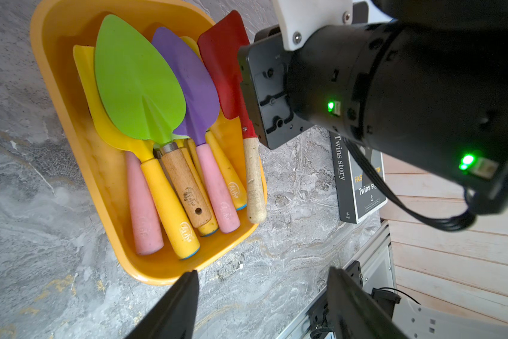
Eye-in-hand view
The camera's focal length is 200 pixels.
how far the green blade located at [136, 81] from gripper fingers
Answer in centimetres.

17.8 centimetres

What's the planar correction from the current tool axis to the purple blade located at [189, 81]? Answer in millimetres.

left 74 millimetres, then up 65 millimetres

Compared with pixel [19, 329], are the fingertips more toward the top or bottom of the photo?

top

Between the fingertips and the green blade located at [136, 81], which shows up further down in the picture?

the fingertips

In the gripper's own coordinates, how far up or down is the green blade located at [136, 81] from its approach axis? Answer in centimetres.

up 6.8 centimetres

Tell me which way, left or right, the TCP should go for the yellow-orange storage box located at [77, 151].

left

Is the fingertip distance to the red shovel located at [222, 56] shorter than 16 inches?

yes

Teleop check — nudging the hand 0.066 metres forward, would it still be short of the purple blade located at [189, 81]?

yes

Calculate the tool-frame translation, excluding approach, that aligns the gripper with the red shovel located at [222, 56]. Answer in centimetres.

left 3.9 centimetres, then up 8.5 centimetres

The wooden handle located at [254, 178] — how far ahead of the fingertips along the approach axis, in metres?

0.112 metres

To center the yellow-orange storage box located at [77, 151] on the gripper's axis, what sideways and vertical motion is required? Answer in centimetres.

left 13.6 centimetres, then up 2.9 centimetres

